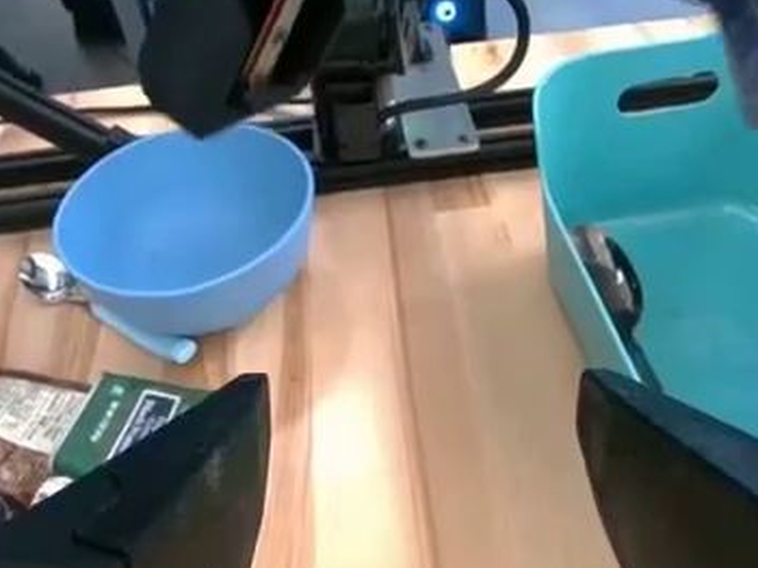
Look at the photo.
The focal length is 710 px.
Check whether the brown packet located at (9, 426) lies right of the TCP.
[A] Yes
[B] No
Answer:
[B] No
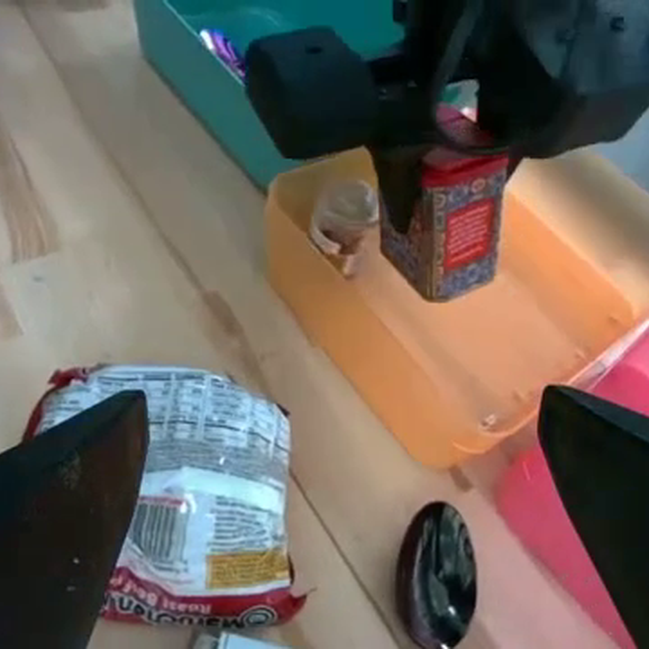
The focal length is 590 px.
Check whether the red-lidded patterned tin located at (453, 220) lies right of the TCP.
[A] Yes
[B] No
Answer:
[A] Yes
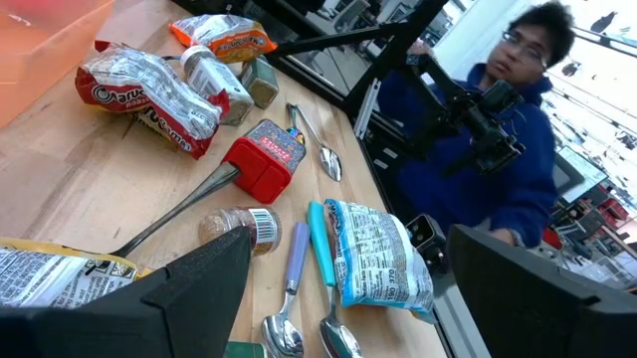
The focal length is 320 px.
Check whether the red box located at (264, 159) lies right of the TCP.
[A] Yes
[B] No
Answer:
[B] No
